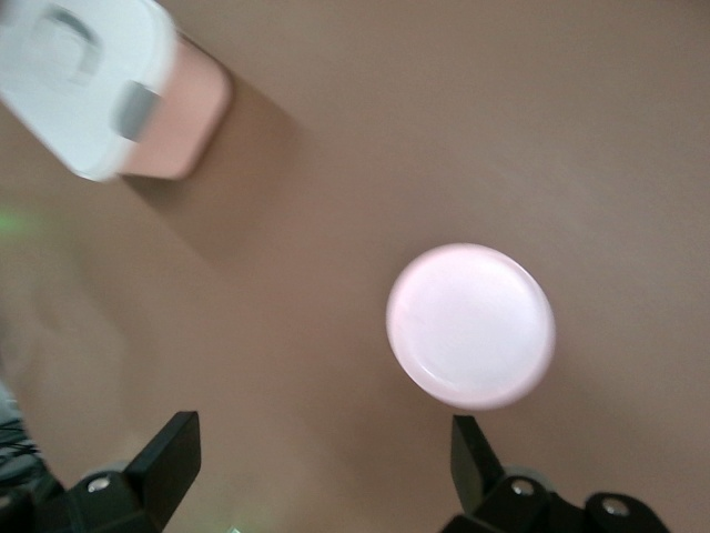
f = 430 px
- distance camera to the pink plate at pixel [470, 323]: 51cm.
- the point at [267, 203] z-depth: 62cm.
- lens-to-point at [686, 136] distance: 43cm.
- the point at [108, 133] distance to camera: 53cm.
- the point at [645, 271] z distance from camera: 44cm.
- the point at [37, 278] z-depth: 83cm.
